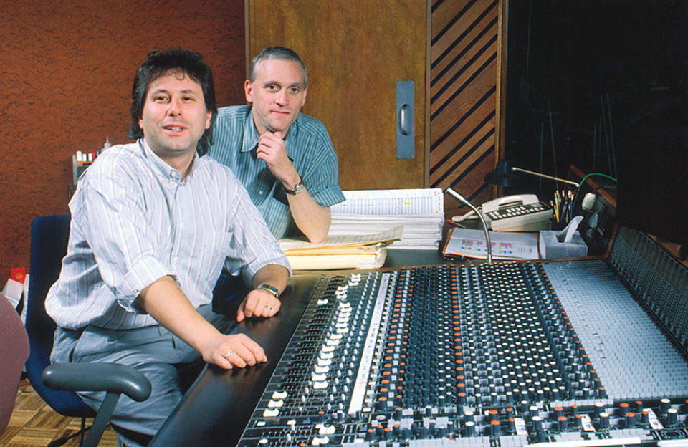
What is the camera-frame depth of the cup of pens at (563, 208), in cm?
220.7
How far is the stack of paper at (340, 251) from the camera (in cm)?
162.0
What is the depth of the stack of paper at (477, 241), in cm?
177.4
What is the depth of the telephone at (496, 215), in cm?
202.1
